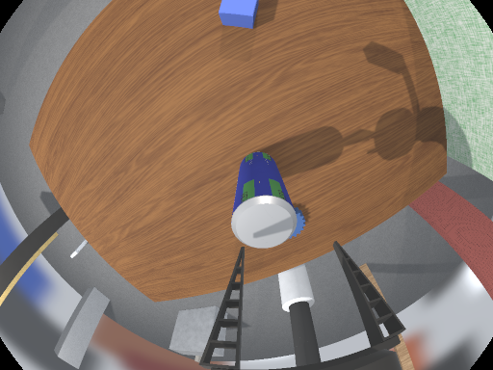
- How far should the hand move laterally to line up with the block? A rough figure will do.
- 4cm to the left
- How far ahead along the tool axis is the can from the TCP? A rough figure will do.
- Around 1cm
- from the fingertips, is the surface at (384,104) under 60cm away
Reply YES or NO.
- YES
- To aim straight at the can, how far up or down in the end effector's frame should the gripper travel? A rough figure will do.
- 3cm up
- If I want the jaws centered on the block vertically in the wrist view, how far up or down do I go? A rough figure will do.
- 22cm up
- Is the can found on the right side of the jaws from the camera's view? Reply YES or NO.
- NO
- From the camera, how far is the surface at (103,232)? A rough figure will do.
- Around 33cm
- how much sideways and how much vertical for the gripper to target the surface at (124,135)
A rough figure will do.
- 23cm to the left, 7cm up
